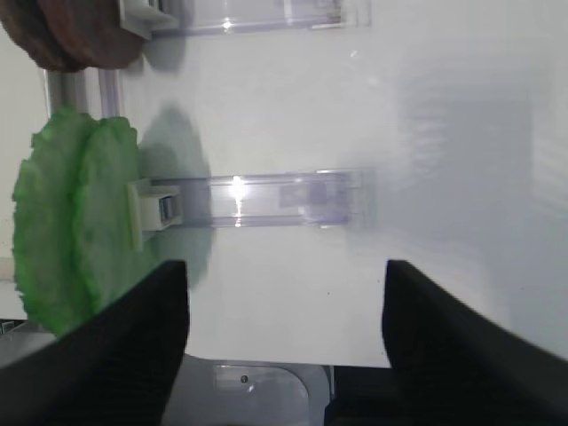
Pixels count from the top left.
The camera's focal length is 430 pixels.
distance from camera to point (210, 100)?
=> 11.1 in
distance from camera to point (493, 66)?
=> 10.1 in
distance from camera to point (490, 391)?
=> 2.5 in
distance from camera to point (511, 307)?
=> 10.8 in
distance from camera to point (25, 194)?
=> 7.0 in
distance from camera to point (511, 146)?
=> 10.3 in
